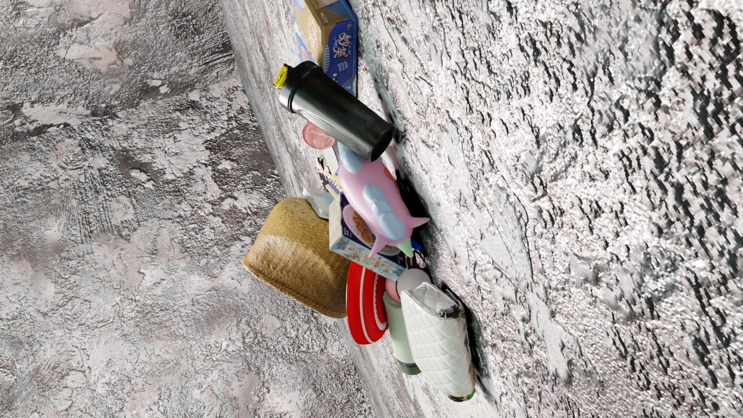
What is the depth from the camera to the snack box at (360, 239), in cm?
99.2
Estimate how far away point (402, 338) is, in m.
1.133
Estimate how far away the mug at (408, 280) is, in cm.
102.3
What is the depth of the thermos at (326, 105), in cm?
91.2
